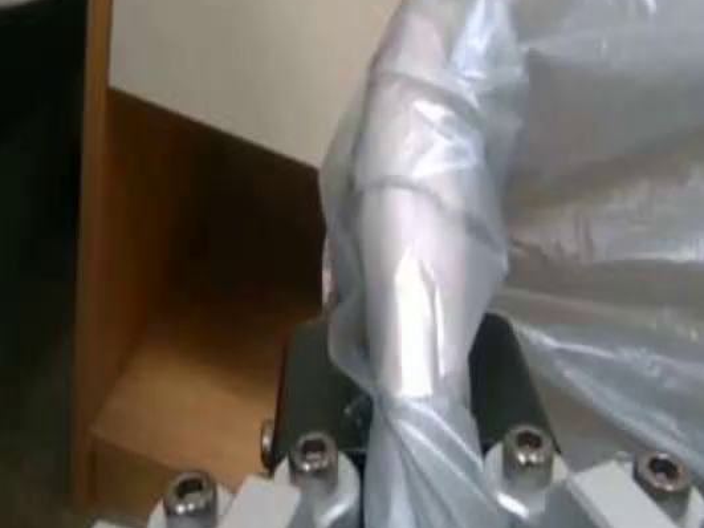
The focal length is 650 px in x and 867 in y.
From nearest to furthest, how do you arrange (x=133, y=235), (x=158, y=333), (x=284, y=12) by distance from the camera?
(x=284, y=12) → (x=133, y=235) → (x=158, y=333)

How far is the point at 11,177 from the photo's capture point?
55.5 cm

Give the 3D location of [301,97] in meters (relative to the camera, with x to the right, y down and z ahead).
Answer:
(-0.028, -0.069, 0.358)

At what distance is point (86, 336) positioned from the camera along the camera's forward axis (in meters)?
0.446

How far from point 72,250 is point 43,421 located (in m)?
0.164

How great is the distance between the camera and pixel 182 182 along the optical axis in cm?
58.0

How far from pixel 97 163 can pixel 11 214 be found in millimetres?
232

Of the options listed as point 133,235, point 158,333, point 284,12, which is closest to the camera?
point 284,12

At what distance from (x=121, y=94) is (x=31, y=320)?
276mm

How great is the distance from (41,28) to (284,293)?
281mm

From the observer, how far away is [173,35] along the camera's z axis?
13.98 inches

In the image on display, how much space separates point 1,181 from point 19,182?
2.9 cm

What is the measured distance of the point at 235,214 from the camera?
27.72 inches

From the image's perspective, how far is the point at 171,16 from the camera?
0.351m

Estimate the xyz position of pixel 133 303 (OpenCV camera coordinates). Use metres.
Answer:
(-0.174, 0.023, 0.511)

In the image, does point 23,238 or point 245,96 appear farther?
point 23,238

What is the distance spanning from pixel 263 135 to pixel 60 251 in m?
0.376

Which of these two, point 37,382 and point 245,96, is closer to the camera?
point 245,96

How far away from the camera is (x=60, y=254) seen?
0.648 metres

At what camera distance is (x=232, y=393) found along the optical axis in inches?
21.32

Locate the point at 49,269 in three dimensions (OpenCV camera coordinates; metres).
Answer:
(-0.301, 0.004, 0.635)

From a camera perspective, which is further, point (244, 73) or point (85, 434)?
point (85, 434)

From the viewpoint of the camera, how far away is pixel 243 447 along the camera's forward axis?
511 millimetres
